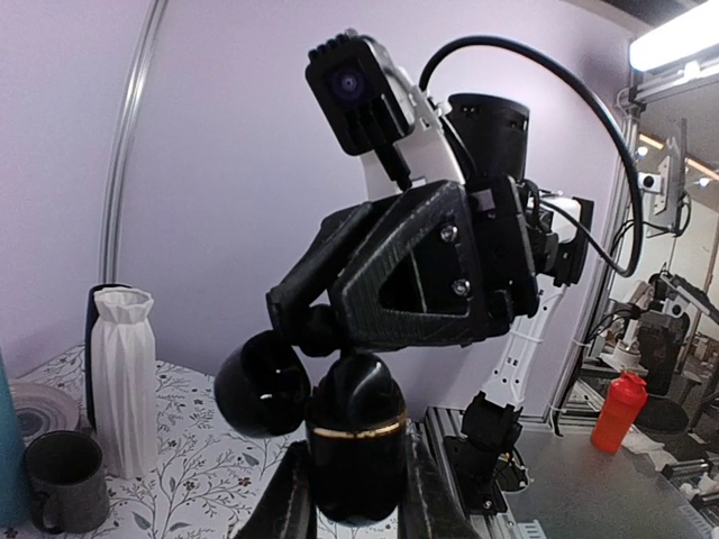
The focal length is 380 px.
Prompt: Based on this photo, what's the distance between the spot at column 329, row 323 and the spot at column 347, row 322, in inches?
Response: 0.3 in.

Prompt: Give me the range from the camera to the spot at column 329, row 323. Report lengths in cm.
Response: 10.2 cm.

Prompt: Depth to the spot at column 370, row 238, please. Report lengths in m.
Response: 0.118 m.

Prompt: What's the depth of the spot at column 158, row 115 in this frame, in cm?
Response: 67.9 cm.

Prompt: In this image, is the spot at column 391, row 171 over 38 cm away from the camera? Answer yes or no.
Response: No.

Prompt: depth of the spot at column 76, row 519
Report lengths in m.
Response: 0.261 m.

